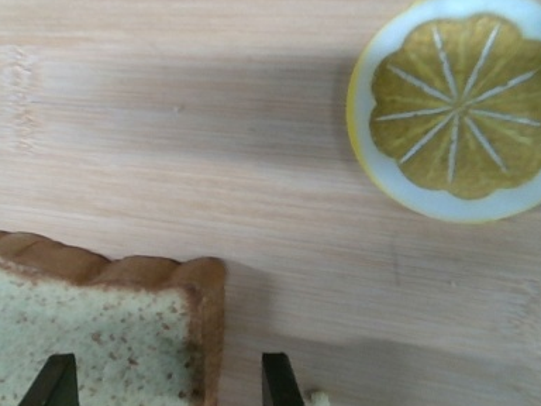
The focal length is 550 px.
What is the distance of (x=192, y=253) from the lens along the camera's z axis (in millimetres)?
177

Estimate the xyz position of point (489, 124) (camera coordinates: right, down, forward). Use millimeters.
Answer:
(54, -20, 142)

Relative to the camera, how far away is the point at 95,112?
0.556ft

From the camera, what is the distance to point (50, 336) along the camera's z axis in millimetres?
180

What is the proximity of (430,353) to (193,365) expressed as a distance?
70 millimetres

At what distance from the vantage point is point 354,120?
149mm

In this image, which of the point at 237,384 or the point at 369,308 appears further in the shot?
the point at 237,384

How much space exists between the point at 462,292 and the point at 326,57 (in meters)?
0.075

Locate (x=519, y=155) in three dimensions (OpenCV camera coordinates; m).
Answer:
(0.061, -0.012, 0.143)

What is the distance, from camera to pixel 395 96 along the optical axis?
0.145 m

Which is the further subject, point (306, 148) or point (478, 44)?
point (306, 148)

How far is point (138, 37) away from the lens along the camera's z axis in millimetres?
159

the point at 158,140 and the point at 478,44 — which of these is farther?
the point at 158,140

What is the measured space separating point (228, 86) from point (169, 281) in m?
0.062

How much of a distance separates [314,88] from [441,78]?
0.032 meters

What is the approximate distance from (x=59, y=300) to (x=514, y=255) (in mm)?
136

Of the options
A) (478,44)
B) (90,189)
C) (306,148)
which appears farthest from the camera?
(90,189)

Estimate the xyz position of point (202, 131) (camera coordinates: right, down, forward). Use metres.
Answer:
(-0.021, -0.022, 0.163)

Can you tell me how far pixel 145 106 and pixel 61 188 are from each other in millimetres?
45

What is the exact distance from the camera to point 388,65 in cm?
14.3

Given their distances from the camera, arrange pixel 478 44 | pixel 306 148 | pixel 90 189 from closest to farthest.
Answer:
pixel 478 44
pixel 306 148
pixel 90 189

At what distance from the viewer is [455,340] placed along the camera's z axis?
0.539ft

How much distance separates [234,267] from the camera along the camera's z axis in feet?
0.573
